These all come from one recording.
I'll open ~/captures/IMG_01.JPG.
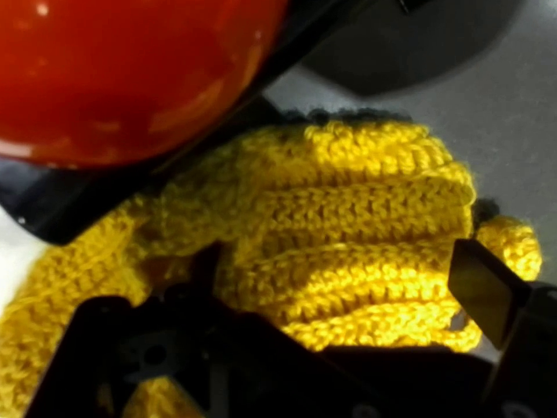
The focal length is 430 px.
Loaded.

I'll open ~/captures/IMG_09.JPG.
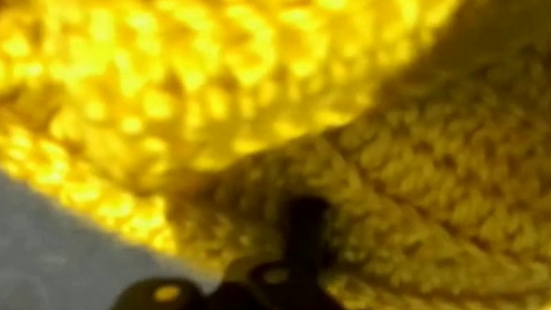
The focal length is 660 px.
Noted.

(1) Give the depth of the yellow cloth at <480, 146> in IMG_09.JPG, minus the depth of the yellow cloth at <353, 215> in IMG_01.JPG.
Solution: -3.6 centimeters.
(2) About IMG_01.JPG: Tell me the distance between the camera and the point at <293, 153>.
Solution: 16.4 centimeters.
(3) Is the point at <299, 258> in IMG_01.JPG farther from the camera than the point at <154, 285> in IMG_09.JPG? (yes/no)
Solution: Yes.
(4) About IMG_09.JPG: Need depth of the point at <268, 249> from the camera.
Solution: 14.4 centimeters.
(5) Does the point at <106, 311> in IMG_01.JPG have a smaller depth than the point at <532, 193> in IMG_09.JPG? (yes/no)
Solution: Yes.
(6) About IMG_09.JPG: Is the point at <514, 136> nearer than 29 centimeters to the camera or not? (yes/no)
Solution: Yes.
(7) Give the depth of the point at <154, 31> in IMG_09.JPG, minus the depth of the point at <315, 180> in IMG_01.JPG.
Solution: -5.4 centimeters.
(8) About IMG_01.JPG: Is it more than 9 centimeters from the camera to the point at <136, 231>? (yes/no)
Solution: Yes.
